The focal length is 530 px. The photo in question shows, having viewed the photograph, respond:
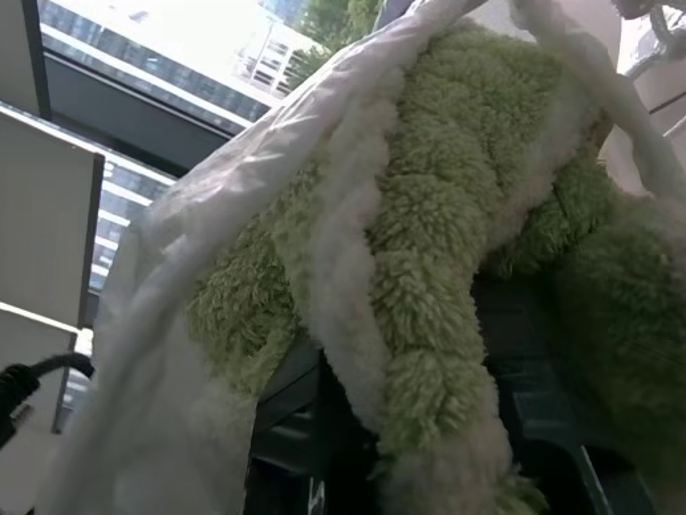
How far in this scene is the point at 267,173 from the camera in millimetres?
87

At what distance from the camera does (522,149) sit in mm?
76

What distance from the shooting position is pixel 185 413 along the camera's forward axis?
0.320 ft

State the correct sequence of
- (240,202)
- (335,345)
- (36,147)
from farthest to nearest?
(36,147)
(240,202)
(335,345)

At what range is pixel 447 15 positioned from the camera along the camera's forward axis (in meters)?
0.085

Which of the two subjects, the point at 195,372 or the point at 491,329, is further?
the point at 195,372

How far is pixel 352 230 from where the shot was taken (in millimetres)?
64

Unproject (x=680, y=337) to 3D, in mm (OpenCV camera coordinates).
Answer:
(46, 11, 71)

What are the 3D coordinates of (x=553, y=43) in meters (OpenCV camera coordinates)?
(0.034, -0.035, 0.082)

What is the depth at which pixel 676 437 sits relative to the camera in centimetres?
7.4

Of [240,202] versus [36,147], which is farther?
[36,147]

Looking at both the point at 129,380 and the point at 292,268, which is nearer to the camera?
the point at 292,268

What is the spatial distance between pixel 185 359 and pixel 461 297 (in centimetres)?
5.8

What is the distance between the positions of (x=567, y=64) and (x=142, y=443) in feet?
0.337

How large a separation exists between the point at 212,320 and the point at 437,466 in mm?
51

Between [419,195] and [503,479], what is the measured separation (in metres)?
0.034

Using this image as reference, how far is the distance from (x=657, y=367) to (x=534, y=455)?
3.2cm

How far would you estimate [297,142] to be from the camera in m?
0.082

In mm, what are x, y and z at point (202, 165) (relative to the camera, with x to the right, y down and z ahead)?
(-34, -22, 125)

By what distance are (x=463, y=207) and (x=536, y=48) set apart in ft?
0.113

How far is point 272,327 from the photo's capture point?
8.5 centimetres

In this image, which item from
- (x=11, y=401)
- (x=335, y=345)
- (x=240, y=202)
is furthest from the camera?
(x=11, y=401)

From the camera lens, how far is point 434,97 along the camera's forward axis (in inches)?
2.98
